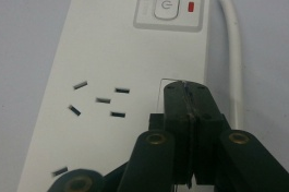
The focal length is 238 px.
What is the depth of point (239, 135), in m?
0.068
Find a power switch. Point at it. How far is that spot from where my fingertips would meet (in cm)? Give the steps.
Where the fingertips would meet: pixel (181, 101), depth ≈ 11.2 cm
Power switch: pixel (167, 6), depth ≈ 13.4 cm
Ahead = object depth − fingertip depth = 13.4 − 11.2 = 2.2 cm
Right of the fingertips ≈ -0.6 cm
Down from the fingertips ≈ -5.2 cm
Total distance = √(ahead² + right² + down²) = √(2.2² + (-0.6)² + (-5.2)²) = 5.7 cm
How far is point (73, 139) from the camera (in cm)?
11.9
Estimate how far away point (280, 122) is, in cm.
13.4
